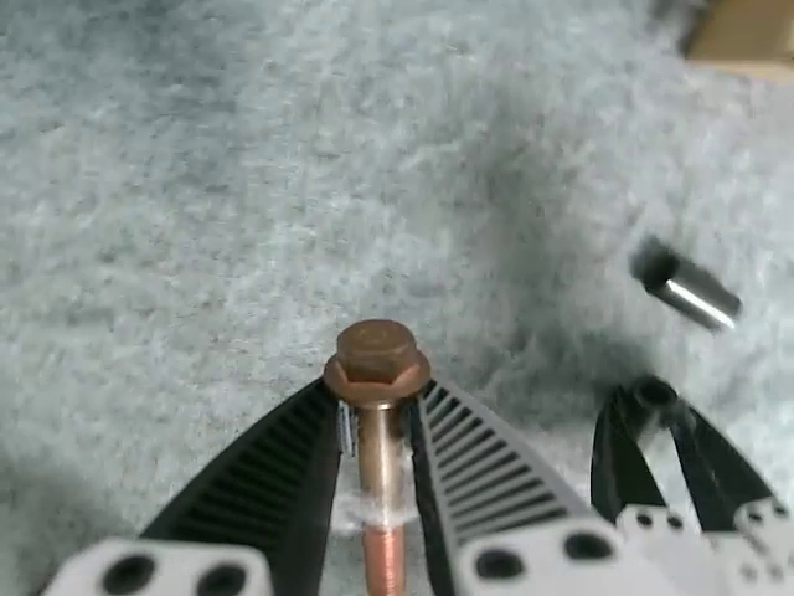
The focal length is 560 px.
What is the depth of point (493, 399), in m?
0.24
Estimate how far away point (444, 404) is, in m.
0.11
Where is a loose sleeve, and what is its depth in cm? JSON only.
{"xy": [686, 293], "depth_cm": 21.7}
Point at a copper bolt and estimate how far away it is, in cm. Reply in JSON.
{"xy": [377, 364], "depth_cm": 11.2}
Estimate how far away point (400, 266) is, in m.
0.22
